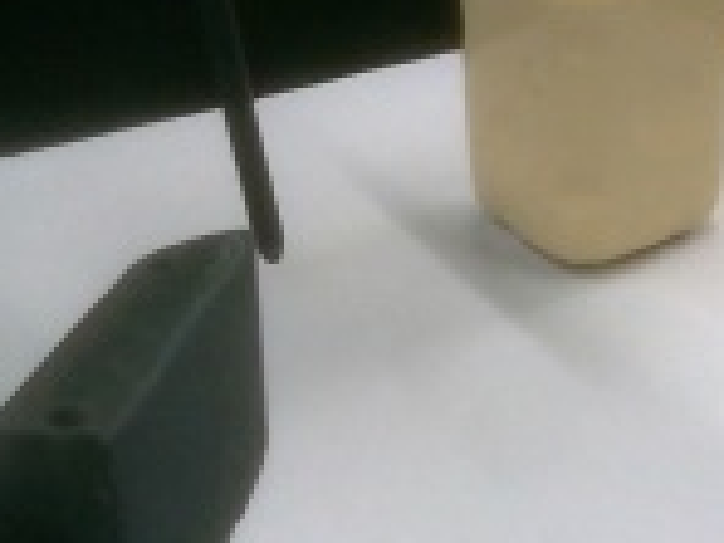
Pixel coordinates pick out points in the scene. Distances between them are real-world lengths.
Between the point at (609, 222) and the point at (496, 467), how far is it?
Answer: 11.5 cm.
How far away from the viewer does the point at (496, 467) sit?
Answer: 31.7 cm.
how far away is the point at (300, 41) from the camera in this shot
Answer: 111.0 cm.
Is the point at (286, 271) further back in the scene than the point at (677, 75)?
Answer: Yes.
